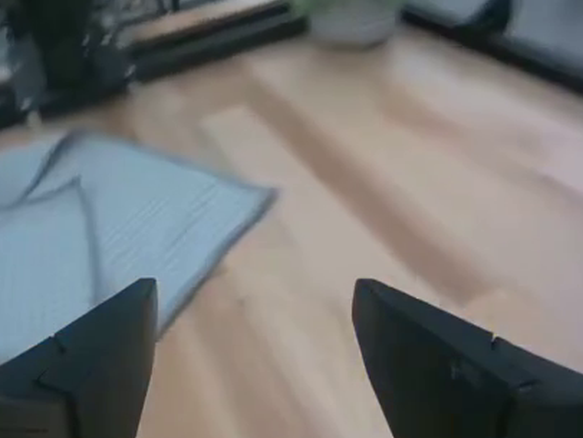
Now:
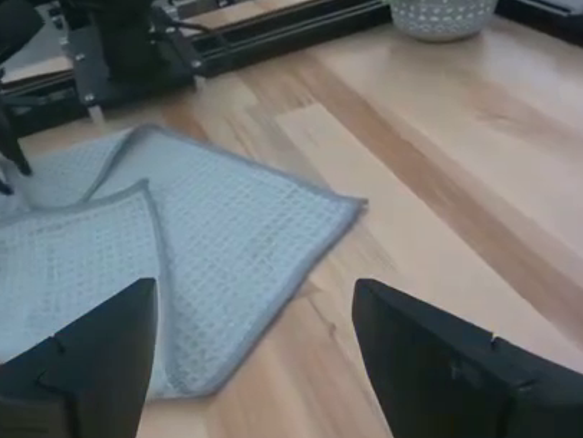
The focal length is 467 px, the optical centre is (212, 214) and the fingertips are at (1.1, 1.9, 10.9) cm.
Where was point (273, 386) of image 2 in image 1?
[188, 362]
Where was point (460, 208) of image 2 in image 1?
[359, 194]
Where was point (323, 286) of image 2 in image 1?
[233, 265]
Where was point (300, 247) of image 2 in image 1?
[217, 233]
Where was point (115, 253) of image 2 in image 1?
[47, 246]
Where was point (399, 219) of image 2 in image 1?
[306, 205]
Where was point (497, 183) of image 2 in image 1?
[393, 171]
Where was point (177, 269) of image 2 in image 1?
[104, 257]
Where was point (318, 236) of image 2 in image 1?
[232, 222]
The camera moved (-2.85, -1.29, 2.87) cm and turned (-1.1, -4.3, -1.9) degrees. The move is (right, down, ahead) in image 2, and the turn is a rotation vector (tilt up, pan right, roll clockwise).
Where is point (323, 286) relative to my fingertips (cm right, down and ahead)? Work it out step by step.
Same point in image 1: (233, 265)
Lens distortion: small
With the camera's turn undone = (233, 265) rotated by (1.1, 4.3, 1.9) degrees = (267, 257)
Parallax in x = 267 - 323 = -56 px
Pixels from centre = 267 - 212 = 55 px
Depth = (focal length * move right - pixels from centre * move ahead) / parallax = (467 * (-2.85) - 55 * 2.87) / (-56) = (-1330.95 - 157.85) / (-56) = -1488.8 / (-56) = 26.6 cm
Right of the camera = (x - centre x) * depth / focal length = (323 - 212) * 26.6 / 467 = 6.3 cm
Down from the camera = (y - centre y) * depth / focal length = (286 - 214) * 26.6 / 467 = 4.1 cm
From the fingertips = (right, down, depth) - fingertips = (6.3, 4.1, 26.6) - (1.1, 1.9, 10.9) = (5.2, 2.2, 15.7) cm
Between the fingers? no
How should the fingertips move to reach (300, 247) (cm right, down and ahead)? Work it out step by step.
Same point in image 1: (217, 233)
Lens distortion: small
With the camera's turn undone = (217, 233) rotated by (1.1, 4.3, 1.9) degrees = (252, 225)
Parallax in x = 252 - 300 = -48 px
Pixels from centre = 252 - 212 = 40 px
Depth = (focal length * move right - pixels from centre * move ahead) / parallax = (467 * (-2.85) - 40 * 2.87) / (-48) = (-1330.95 - 114.8) / (-48) = -1445.75 / (-48) = 30.1 cm
Right of the camera = (x - centre x) * depth / focal length = (300 - 212) * 30.1 / 467 = 5.7 cm
Down from the camera = (y - centre y) * depth / focal length = (247 - 214) * 30.1 / 467 = 2.1 cm
From the fingertips = (right, down, depth) - fingertips = (5.7, 2.1, 30.1) - (1.1, 1.9, 10.9) = (4.6, 0.2, 19.2) cm
Between the fingers? no
